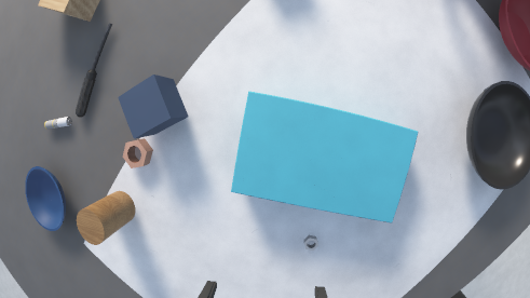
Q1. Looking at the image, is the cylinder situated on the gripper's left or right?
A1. Left.

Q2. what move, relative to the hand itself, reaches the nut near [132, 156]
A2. 13.9 centimeters left, 6.8 centimeters up, 9.4 centimeters forward.

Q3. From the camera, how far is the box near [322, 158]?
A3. 20.2 centimeters.

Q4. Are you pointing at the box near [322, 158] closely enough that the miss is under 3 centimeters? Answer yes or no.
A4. No.

